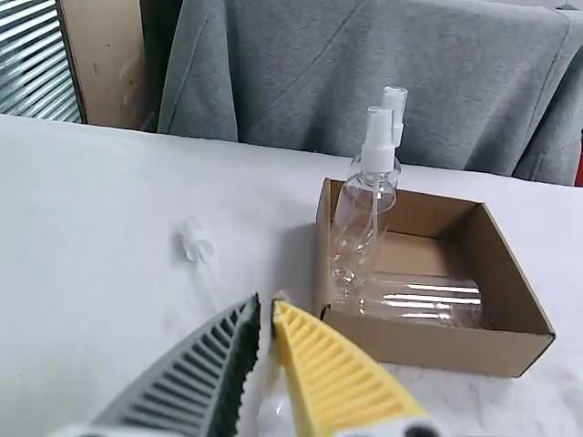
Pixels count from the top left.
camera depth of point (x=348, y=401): 0.09 metres
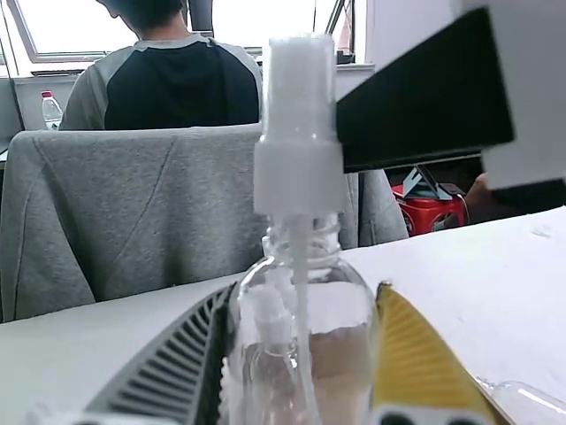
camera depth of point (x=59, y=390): 0.35 metres
